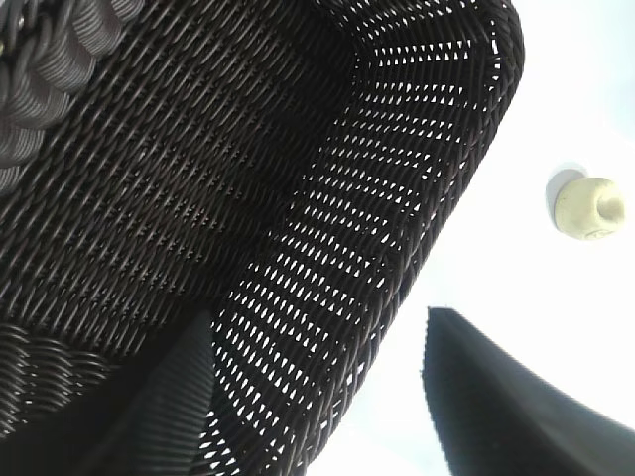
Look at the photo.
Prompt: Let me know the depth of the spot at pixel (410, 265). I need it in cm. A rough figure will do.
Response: Estimated at 22 cm.

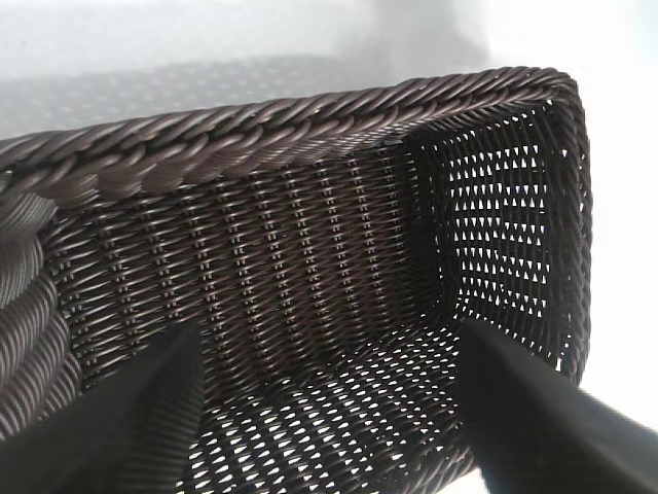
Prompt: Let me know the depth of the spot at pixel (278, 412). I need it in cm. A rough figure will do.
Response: Estimated at 28 cm.

